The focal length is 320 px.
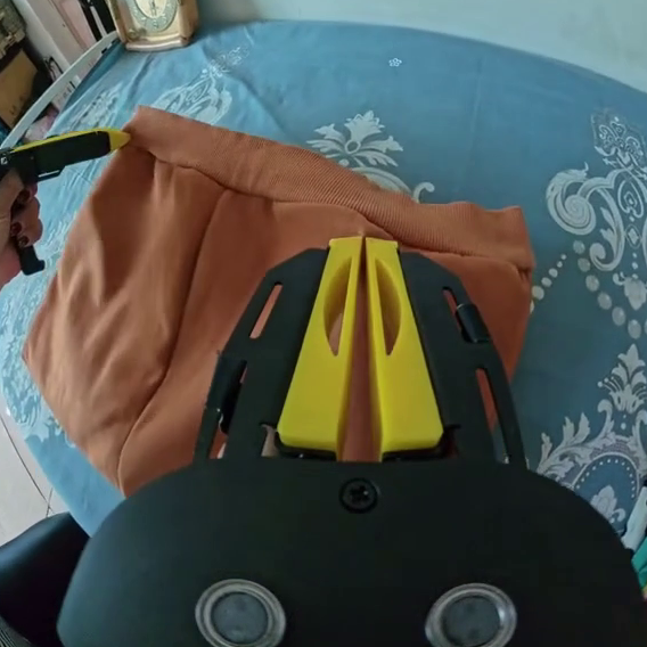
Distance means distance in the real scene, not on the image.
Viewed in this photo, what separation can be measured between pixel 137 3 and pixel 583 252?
39.12 inches

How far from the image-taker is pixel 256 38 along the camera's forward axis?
1.380ft

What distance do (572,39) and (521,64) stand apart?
0.323 feet

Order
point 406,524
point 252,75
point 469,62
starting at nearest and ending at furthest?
point 406,524, point 469,62, point 252,75

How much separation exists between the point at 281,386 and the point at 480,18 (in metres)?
0.528

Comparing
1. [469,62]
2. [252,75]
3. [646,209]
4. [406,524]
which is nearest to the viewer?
[406,524]

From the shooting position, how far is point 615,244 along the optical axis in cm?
21.4

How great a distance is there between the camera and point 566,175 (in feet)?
0.786

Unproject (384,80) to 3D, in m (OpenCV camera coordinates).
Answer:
(0.072, -0.304, 0.321)

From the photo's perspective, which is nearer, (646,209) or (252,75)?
(646,209)

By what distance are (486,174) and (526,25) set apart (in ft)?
0.921

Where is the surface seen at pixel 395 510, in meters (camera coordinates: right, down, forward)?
(0.011, 0.032, 0.050)

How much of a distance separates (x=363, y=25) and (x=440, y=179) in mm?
349

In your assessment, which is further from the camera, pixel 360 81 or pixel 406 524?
pixel 360 81

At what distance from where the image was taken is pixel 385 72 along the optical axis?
324mm

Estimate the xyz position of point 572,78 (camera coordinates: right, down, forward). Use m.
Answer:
(0.334, -0.312, 0.254)

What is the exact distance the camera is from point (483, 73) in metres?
0.287

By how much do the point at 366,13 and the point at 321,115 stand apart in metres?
0.251

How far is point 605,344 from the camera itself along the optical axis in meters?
0.202

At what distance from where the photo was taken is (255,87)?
377 millimetres

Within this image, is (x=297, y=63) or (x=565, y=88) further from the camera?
(x=297, y=63)

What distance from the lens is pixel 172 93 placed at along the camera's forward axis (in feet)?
1.424

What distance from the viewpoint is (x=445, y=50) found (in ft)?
1.013
